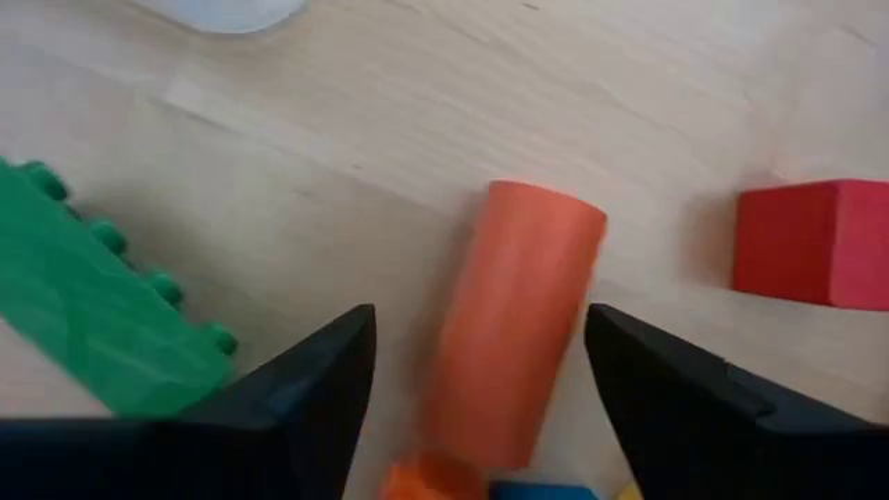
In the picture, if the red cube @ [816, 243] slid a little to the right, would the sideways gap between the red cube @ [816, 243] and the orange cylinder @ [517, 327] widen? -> yes
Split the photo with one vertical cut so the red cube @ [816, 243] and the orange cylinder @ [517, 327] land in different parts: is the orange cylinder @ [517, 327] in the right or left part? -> left
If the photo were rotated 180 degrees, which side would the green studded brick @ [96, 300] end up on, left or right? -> right
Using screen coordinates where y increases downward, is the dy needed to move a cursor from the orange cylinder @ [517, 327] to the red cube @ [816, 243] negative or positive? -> negative
